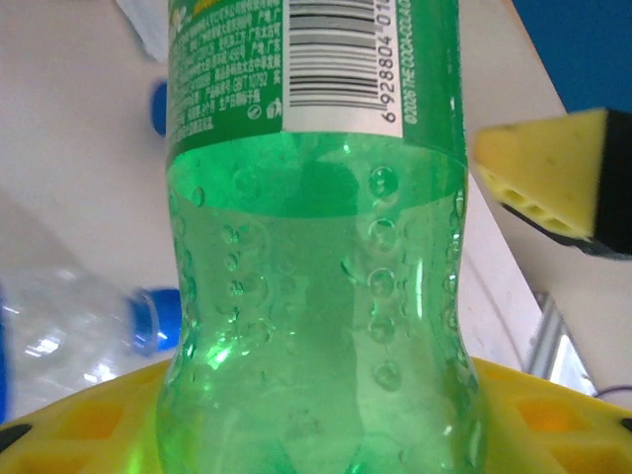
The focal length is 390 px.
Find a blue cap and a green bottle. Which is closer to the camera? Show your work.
Blue cap: pixel (156, 311), depth ≈ 17.1 cm
Green bottle: pixel (317, 175), depth ≈ 5.9 cm
Comparison: 5.9 < 17.1
Closer to the camera: green bottle
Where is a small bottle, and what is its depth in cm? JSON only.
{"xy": [75, 335], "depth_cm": 18.3}
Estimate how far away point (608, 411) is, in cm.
6.6
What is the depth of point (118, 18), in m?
0.25
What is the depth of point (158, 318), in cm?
17.1
